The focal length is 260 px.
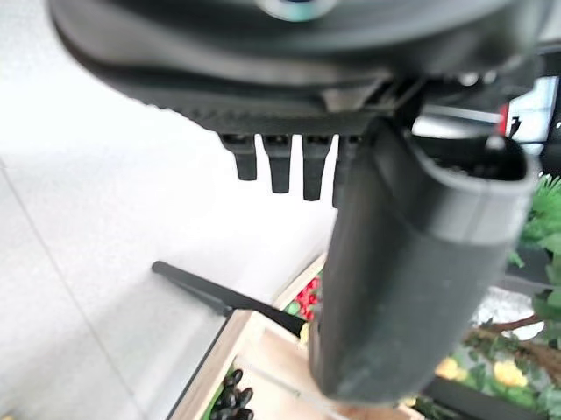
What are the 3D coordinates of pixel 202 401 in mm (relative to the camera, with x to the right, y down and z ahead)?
(-119, 232, 335)

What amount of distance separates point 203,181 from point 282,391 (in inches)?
22.41

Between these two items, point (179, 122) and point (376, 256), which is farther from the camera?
point (179, 122)

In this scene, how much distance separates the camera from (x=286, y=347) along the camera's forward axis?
16.50 inches

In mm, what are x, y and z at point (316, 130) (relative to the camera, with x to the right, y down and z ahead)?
(7, -28, 83)

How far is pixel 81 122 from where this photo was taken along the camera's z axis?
536mm

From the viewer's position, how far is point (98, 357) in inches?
23.59

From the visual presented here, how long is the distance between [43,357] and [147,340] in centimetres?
21.1

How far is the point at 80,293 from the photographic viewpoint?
56.3 centimetres

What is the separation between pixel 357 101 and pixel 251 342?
1.505 ft

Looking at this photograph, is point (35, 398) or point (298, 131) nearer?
point (298, 131)

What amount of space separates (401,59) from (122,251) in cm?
72.3

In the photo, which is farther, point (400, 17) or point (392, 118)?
point (392, 118)

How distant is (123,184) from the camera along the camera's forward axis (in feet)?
1.999

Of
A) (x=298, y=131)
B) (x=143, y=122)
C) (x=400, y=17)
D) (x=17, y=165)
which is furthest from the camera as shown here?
(x=143, y=122)

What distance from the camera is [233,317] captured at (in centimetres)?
44.1

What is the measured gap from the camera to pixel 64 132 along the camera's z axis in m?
0.517

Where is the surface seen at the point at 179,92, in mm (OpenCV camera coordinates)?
(-24, -27, 56)

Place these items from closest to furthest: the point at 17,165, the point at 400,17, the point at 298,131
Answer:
the point at 400,17 < the point at 298,131 < the point at 17,165

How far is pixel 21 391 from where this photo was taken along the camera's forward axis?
19.30 inches

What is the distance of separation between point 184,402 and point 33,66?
632 mm

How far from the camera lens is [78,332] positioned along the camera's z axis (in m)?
0.566

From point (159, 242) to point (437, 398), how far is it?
66.1 centimetres
